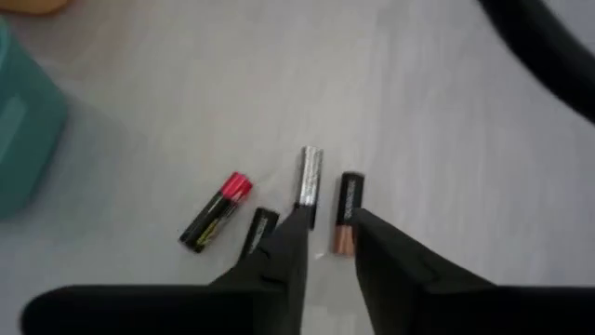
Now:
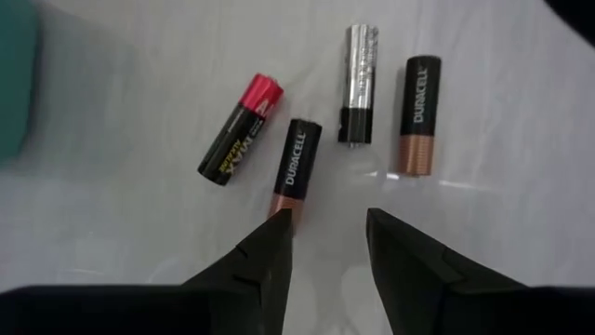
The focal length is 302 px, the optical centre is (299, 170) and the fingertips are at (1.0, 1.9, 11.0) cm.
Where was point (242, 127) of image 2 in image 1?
[220, 209]
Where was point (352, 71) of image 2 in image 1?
[304, 177]
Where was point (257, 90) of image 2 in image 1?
[234, 184]
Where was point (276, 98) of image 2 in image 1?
[247, 190]
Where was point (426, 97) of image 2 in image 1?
[353, 200]
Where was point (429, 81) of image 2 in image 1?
[355, 190]
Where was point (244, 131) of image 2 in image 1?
[220, 213]
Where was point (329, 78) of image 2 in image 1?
[287, 180]
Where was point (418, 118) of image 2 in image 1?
[348, 214]
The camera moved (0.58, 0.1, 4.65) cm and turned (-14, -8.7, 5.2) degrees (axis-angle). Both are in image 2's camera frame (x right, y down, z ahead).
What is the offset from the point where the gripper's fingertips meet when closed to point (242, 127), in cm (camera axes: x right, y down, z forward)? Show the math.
Match in image 1: (220, 209)
Lens distortion: small
With the camera's turn undone = (220, 209) rotated by (14, 8.7, -5.2) degrees = (268, 139)
Disparity in x = 268 - 242 = 26 px
Pixels from centre = 268 - 299 = -31 px
Depth = (focal length * move right - pixels from centre * move ahead) / disparity = (302 * 0.58 - (-31) * 4.65) / 26 = (175.16 - (-144.15)) / 26 = 319.31 / 26 = 12.3 cm
Right of the camera = (x - centre x) * depth / focal length = (242 - 299) * 12.3 / 302 = -2.3 cm
Down from the camera = (y - centre y) * depth / focal length = (127 - 170) * 12.3 / 302 = -1.8 cm
Offset = (right, down, depth) - fingertips = (-2.3, -1.8, 12.3) - (1.0, 1.9, 11.0) = (-3.3, -3.7, 1.3) cm
Would closing now pinch that exact spot? no
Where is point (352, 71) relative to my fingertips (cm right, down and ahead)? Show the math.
Match in image 1: (304, 177)
Lens distortion: small
With the camera's turn undone = (304, 177) rotated by (14, 8.7, -5.2) degrees = (348, 99)
Disparity in y = 99 - 71 = 28 px
Pixels from centre = 99 - 170 = -71 px
Depth = (focal length * move down - pixels from centre * move ahead) / disparity = (302 * 0.1 - (-71) * 4.65) / 28 = (30.2 - (-330.15)) / 28 = 360.35 / 28 = 12.9 cm
Right of the camera = (x - centre x) * depth / focal length = (352 - 299) * 12.9 / 302 = 2.3 cm
Down from the camera = (y - centre y) * depth / focal length = (71 - 170) * 12.9 / 302 = -4.2 cm
Offset = (right, down, depth) - fingertips = (2.3, -4.2, 12.9) - (1.0, 1.9, 11.0) = (1.3, -6.1, 1.9) cm
Would closing now pinch that exact spot? no
